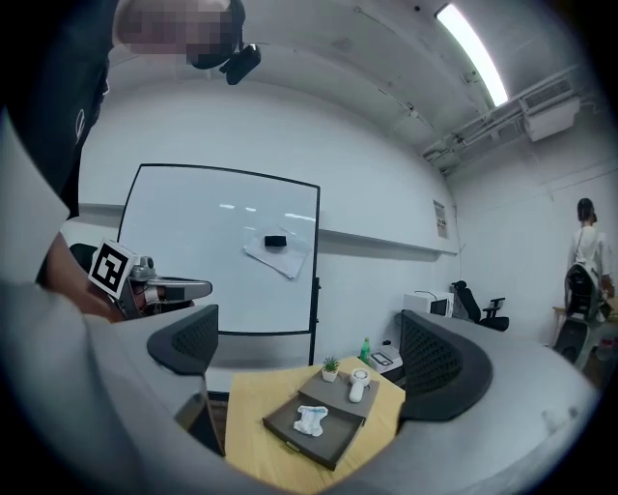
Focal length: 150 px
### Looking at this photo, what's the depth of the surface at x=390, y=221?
1.37m.

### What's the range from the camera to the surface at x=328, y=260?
1.23m.

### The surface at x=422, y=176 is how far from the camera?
1.90m.

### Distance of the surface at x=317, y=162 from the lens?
1.18m.

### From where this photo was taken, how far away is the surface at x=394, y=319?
1.37m.

